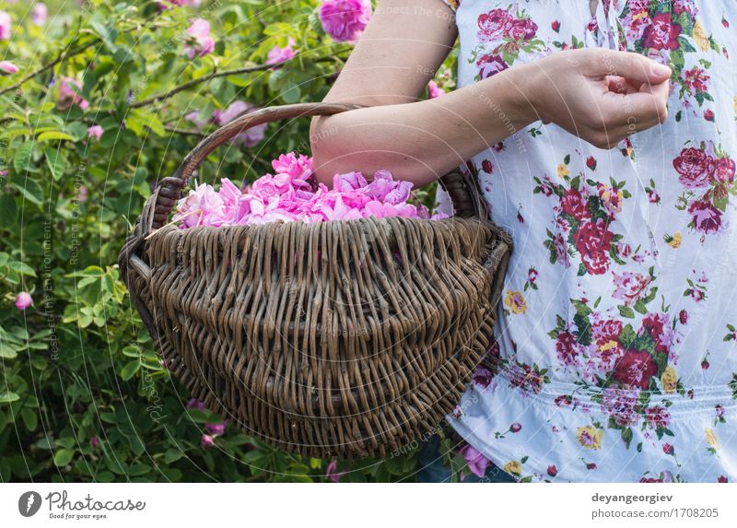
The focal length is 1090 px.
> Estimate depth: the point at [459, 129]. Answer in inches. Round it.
49 inches
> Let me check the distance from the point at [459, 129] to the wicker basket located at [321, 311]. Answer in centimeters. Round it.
27 centimeters
